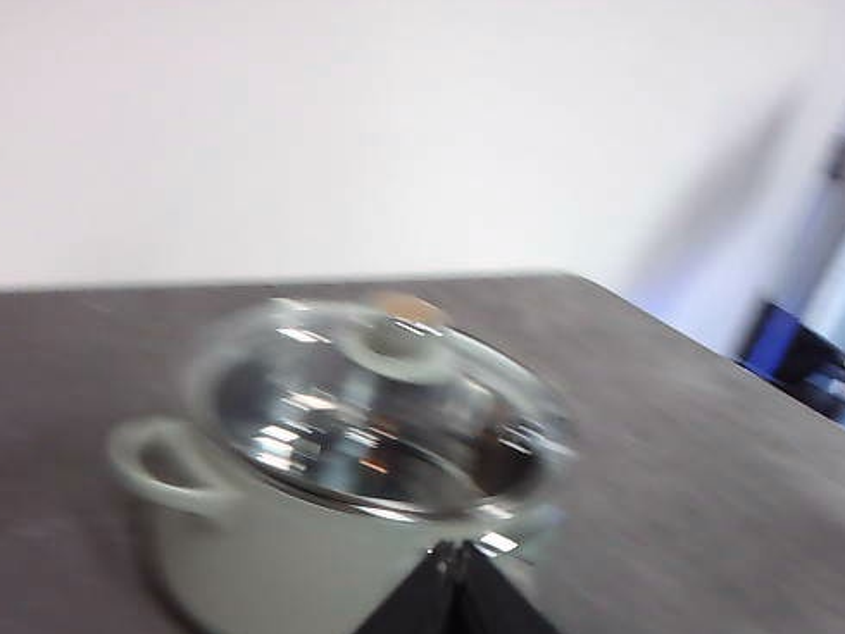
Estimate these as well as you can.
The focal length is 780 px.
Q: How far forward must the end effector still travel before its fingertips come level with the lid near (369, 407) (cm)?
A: 32.0 centimetres
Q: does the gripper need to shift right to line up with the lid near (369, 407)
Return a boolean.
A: False
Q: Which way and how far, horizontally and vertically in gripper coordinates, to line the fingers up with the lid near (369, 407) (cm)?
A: Left 5.0 centimetres; down 8.7 centimetres
